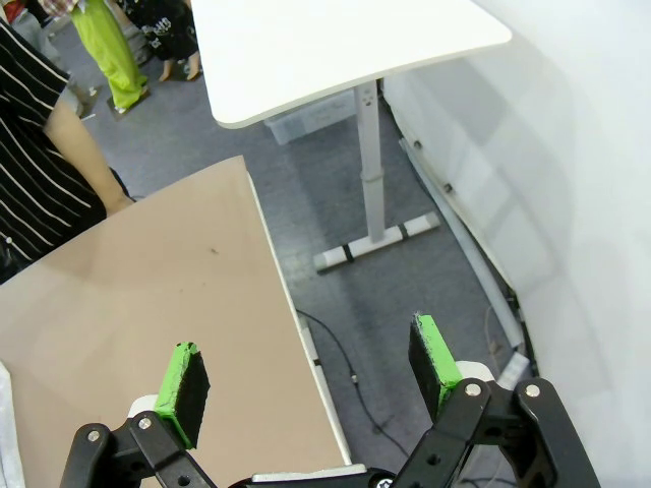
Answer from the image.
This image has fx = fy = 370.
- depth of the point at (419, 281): 138.5 centimeters
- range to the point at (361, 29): 65.5 centimeters
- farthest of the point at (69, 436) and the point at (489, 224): the point at (489, 224)
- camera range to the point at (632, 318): 62.5 centimeters
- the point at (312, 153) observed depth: 172.1 centimeters
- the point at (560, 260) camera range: 87.1 centimeters
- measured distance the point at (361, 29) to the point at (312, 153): 107.5 centimeters
